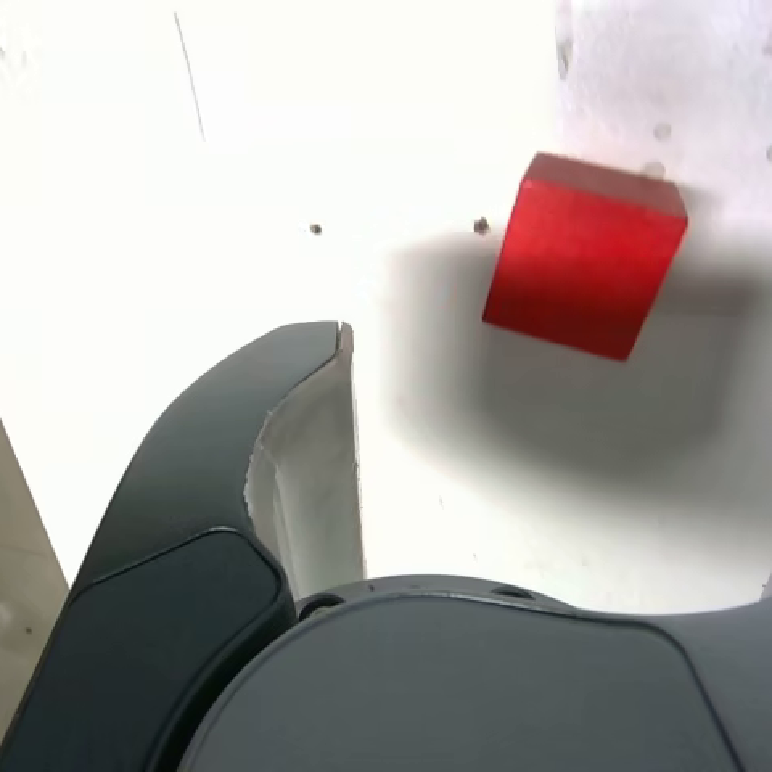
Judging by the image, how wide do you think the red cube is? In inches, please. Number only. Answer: 1.6
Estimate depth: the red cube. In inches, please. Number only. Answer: 6.2
